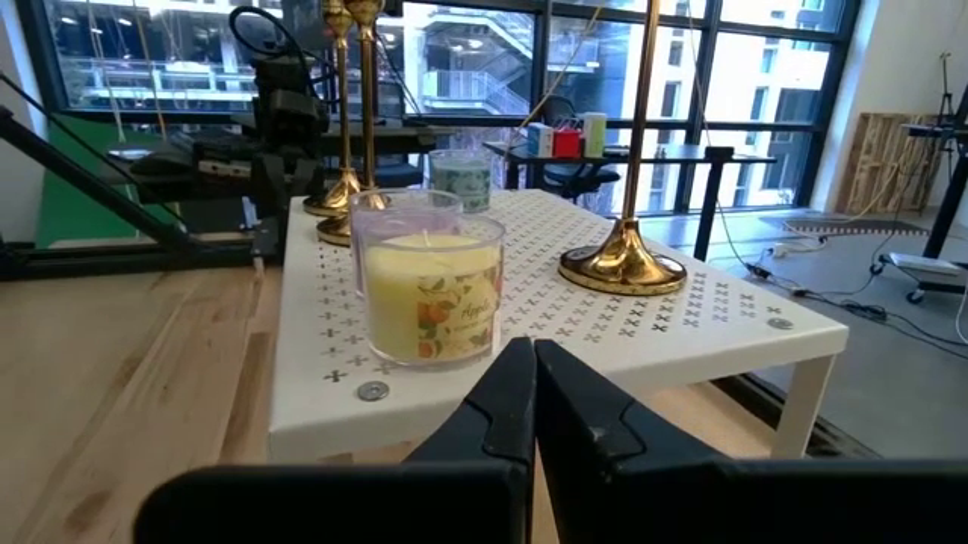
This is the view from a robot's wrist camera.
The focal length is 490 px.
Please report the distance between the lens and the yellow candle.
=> about 15.5 centimetres
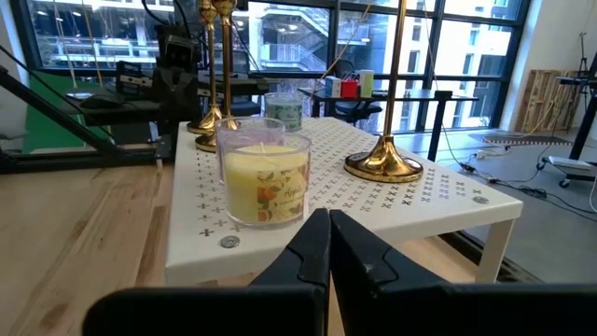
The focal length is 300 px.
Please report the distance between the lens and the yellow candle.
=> about 15.6 centimetres
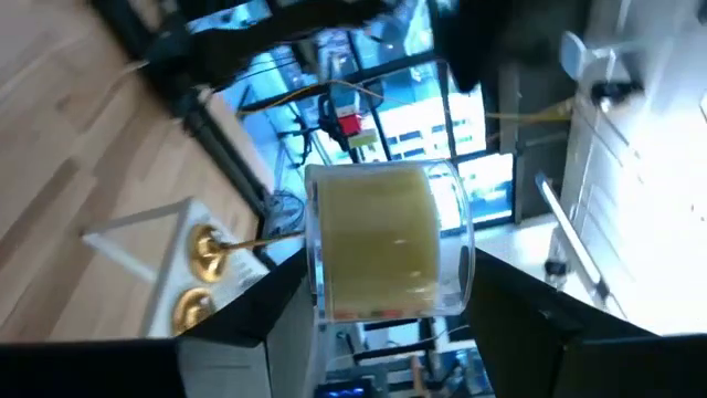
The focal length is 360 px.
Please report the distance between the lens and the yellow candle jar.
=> about 9.7 centimetres
